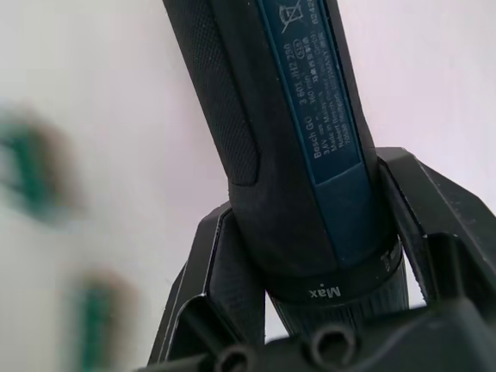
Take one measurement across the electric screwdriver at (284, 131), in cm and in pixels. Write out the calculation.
Real size ≈ 3.0 cm
Endpoints: (219, 154), (360, 106)
Apparent size = √((360 − 219)² + (154 − 106)²) = 149 px
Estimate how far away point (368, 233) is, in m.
0.072
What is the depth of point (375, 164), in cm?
7.4
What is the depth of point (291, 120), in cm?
6.1
